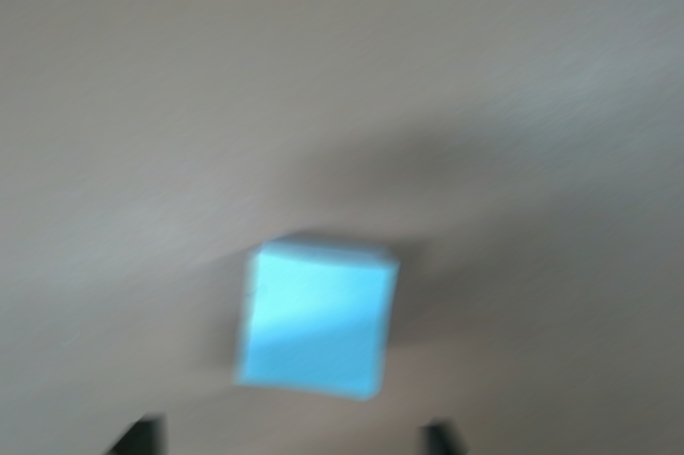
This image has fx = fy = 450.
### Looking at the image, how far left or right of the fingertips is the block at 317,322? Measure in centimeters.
right 0.9 centimetres

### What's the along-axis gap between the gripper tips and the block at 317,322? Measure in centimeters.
approx. 2.1 centimetres

